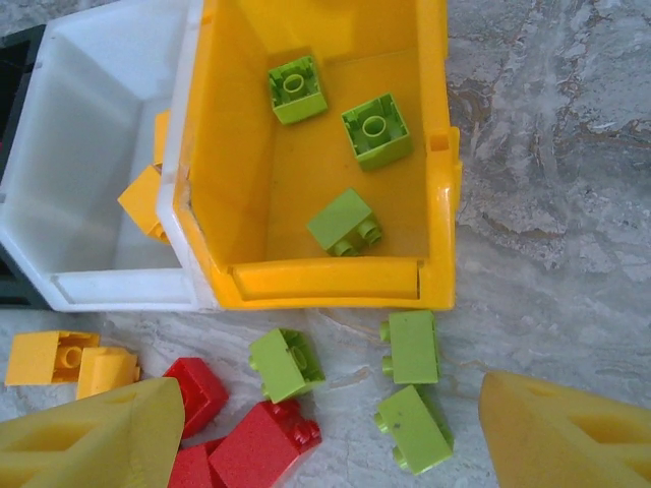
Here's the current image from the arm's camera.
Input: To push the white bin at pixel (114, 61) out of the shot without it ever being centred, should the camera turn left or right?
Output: right
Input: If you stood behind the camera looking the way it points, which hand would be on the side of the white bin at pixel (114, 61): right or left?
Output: left
